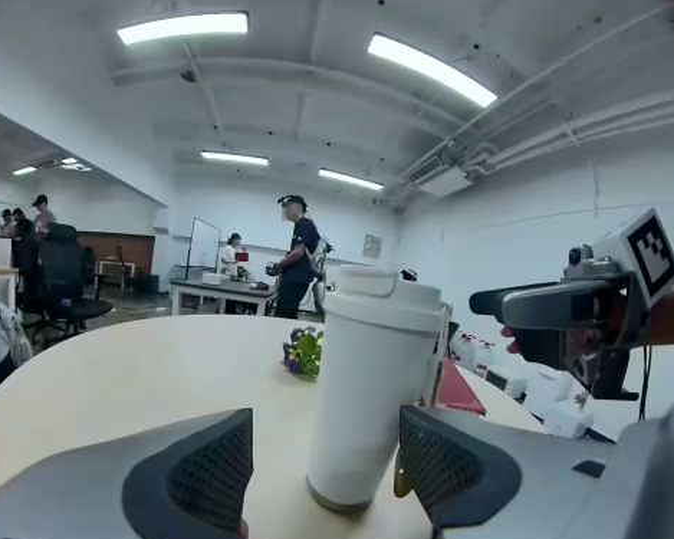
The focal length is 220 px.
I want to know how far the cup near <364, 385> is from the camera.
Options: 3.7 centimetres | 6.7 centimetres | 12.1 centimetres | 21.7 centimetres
12.1 centimetres
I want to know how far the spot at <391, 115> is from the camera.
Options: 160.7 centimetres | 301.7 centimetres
301.7 centimetres
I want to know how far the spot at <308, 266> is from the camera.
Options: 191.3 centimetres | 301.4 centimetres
191.3 centimetres
